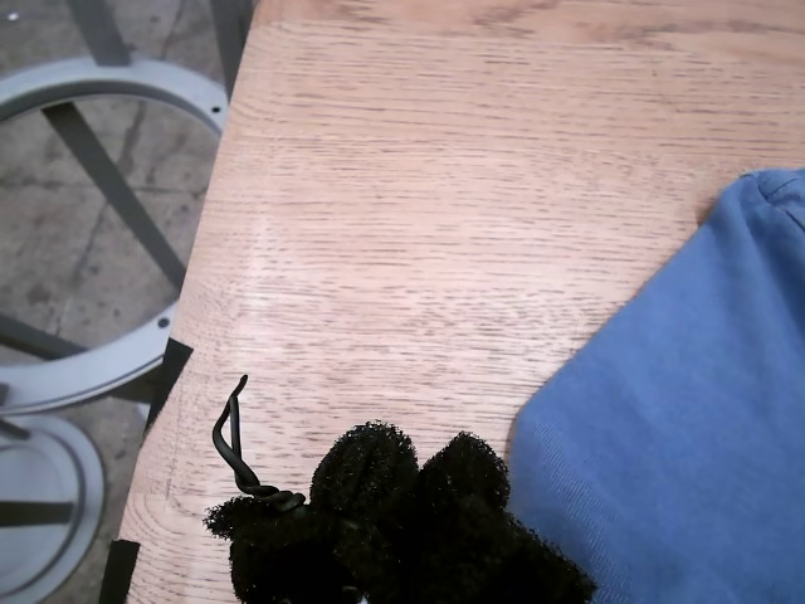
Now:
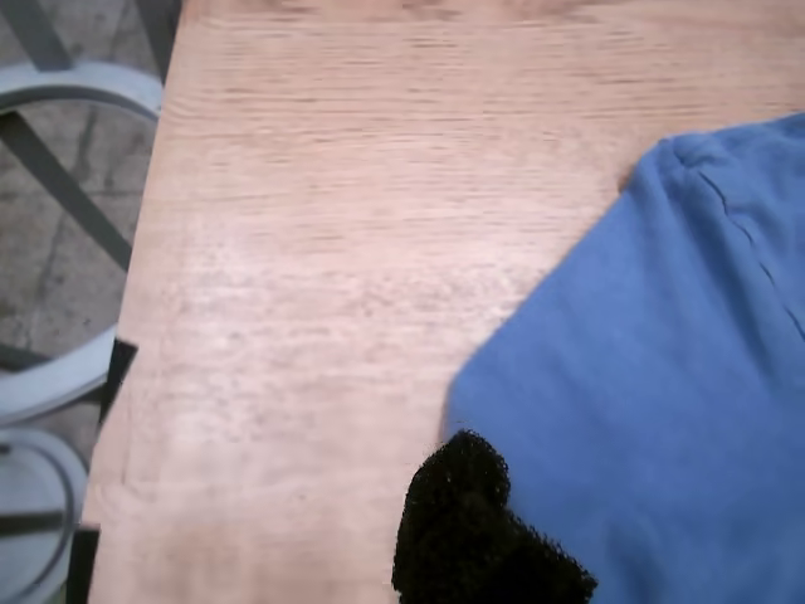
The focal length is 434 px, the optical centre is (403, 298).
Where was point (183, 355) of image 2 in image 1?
[236, 361]
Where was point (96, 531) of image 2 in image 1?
[135, 544]
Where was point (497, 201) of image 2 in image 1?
[568, 226]
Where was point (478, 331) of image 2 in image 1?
[546, 362]
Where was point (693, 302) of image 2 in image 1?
[778, 349]
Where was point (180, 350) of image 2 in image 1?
[234, 355]
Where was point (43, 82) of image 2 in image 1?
[101, 76]
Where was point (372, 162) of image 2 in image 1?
[439, 177]
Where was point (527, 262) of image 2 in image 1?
[599, 291]
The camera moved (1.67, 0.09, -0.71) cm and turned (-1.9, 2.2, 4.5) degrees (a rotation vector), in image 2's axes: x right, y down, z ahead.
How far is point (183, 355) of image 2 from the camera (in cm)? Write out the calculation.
Same point in image 1: (236, 361)
Lens distortion: small
Without the rotation = (236, 361) rotated by (1.9, -2.2, -4.5) degrees = (222, 361)
Shift in x = 222 - 183 = 39 px
Pixels from centre = 222 - 403 = -181 px
Depth = (focal length * move right - pixels from centre * move ahead) / shift = (434 * 1.67 - (-181) * (-0.71)) / 39 = (724.78 - 128.51) / 39 = 596.27 / 39 = 15.3 cm
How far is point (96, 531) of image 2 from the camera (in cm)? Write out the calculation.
Same point in image 1: (135, 544)
Lens distortion: small
Without the rotation = (135, 544) rotated by (1.9, -2.2, -4.5) degrees = (137, 552)
Shift in x = 137 - 96 = 41 px
Pixels from centre = 137 - 403 = -266 px
Depth = (focal length * move right - pixels from centre * move ahead) / shift = (434 * 1.67 - (-266) * (-0.71)) / 41 = (724.78 - 188.86) / 41 = 535.92 / 41 = 13.1 cm
